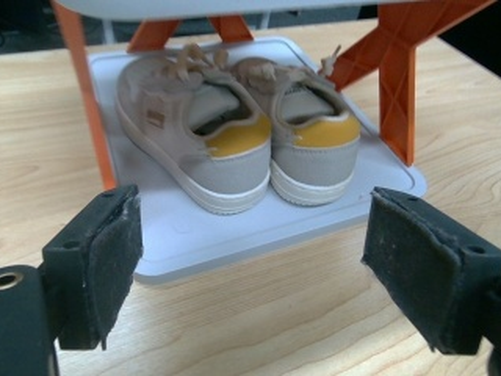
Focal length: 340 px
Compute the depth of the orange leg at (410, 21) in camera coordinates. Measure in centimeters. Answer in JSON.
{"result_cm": 25.2}

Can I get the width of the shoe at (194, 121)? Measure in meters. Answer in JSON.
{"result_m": 0.083}

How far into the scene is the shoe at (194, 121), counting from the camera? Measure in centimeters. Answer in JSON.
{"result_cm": 21.9}

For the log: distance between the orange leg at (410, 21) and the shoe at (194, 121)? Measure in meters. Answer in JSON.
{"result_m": 0.182}

